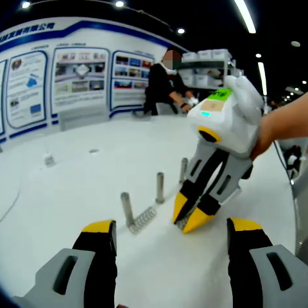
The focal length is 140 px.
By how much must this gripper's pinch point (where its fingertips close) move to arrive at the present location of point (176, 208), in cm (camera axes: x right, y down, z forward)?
(1.6, 1.8, 7.1)

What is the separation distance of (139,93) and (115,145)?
2264 mm

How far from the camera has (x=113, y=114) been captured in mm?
2272

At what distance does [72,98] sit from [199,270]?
2256 millimetres

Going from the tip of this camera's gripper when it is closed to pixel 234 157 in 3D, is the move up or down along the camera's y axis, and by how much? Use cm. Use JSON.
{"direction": "up", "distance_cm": 5.8}

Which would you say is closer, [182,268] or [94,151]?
[182,268]

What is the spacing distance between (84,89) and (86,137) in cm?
162.1

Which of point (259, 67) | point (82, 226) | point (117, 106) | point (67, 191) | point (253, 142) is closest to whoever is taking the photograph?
point (253, 142)

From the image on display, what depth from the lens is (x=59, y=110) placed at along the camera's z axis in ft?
5.21

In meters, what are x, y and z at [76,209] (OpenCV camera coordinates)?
(-0.143, 0.099, 0.204)

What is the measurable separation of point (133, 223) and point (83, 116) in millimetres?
981

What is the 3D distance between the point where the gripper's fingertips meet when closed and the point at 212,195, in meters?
0.07

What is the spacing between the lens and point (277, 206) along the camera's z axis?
18.2 centimetres

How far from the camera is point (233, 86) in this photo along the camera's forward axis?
101mm

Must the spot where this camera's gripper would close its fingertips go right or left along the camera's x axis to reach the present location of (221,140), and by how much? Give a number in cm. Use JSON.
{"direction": "right", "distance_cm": 5.0}

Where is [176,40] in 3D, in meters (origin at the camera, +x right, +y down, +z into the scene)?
(0.444, -2.815, 2.474)

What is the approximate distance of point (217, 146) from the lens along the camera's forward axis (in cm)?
15.8

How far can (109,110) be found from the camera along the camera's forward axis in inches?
86.23

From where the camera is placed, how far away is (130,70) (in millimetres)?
2155

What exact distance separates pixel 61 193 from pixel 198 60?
2.72m

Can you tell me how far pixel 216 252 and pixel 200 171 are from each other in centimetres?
11.7

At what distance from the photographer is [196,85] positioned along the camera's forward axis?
2307 mm

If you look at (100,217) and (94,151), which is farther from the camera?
(94,151)

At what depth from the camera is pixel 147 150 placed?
1.558 feet

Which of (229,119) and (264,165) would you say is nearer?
(229,119)

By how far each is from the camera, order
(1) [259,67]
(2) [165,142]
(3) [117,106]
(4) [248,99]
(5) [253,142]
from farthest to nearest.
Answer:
(1) [259,67] → (3) [117,106] → (2) [165,142] → (5) [253,142] → (4) [248,99]

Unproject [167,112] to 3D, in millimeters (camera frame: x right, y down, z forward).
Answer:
(146, -490, 1529)
